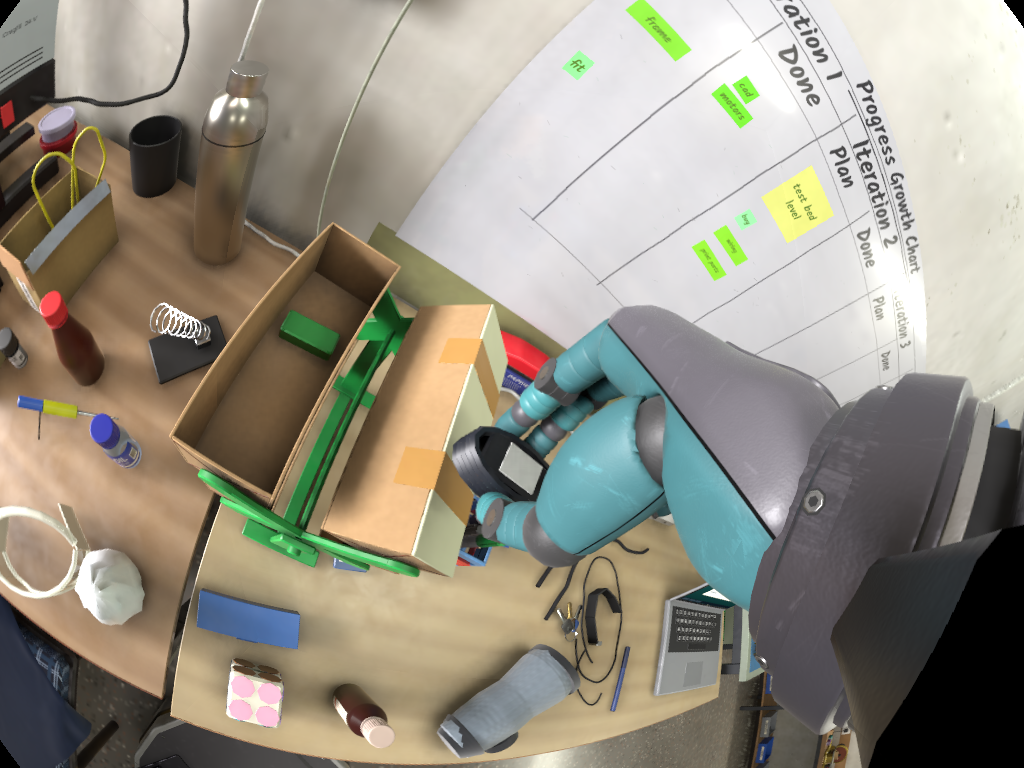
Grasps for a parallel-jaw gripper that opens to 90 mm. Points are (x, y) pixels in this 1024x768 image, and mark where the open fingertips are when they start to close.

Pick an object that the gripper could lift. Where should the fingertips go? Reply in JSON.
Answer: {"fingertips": [[45, 342], [79, 310]]}

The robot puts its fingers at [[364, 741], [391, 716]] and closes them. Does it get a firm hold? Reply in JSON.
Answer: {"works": true}

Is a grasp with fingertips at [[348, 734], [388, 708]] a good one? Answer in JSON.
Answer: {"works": true}

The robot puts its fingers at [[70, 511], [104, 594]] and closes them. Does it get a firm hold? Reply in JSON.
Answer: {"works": false, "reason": "finger_hits_object"}

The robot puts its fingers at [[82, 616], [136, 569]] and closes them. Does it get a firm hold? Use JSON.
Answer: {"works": true}

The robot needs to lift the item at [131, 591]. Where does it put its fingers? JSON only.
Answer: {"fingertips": [[93, 546], [129, 630]]}

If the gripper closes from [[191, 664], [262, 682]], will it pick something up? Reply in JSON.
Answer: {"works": false, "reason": "finger_hits_object"}

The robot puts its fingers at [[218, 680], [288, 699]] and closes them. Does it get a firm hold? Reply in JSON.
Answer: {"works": true}

